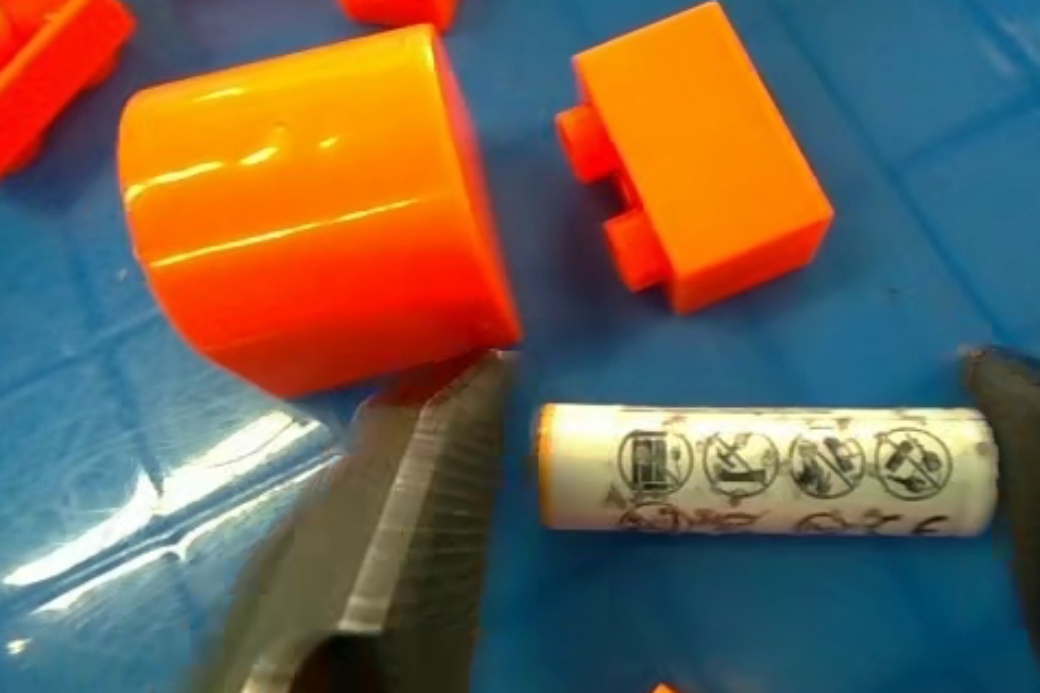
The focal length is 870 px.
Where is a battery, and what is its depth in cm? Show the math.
Location: (897, 473)
Opposite edges: (537, 468), (997, 474)
Apparent size = √((997 - 537)² + (474 - 468)²) = 460 px
Actual size ≈ 5.1 cm
Depth = focal length · actual size / apparent size = 870 · 5.1 / 460 = 9.6 cm
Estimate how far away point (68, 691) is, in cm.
10.0
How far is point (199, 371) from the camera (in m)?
0.111
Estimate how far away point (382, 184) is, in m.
0.083
